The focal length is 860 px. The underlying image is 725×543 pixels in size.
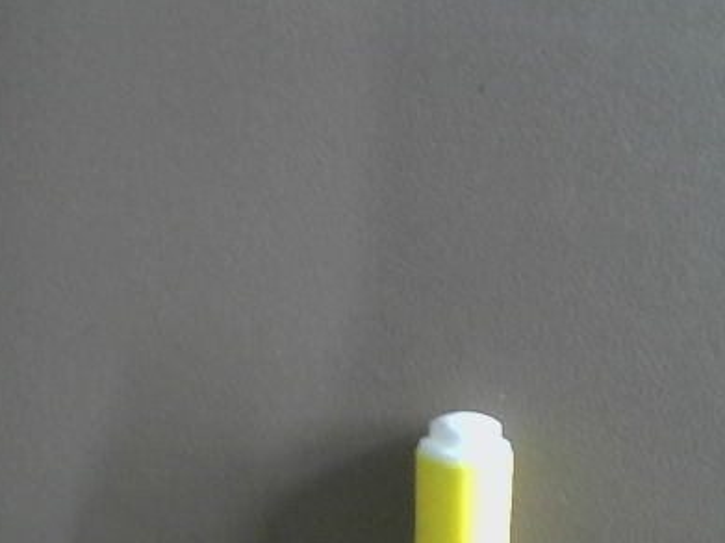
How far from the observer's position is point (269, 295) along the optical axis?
153 mm

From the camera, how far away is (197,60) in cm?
15.3

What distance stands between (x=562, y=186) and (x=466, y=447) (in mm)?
48

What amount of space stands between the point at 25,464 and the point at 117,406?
0.020 meters

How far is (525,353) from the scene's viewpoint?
150mm

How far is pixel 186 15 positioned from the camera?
0.153 metres

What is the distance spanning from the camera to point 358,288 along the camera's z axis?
152mm

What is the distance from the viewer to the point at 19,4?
154 mm

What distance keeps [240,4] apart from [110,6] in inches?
0.90

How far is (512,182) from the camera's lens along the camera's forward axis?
15.0cm

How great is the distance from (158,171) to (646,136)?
0.280 feet

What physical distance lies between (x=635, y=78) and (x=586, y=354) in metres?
0.048

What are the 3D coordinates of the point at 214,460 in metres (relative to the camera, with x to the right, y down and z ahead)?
(-0.027, 0.034, 0.153)

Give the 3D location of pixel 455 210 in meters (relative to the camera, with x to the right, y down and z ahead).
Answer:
(0.016, -0.011, 0.151)

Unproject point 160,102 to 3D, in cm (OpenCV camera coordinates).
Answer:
(-3.6, -3.0, 15.3)

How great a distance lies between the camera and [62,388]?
15.5cm

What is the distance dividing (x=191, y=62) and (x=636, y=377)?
0.314 ft

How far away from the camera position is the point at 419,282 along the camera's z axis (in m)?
0.151
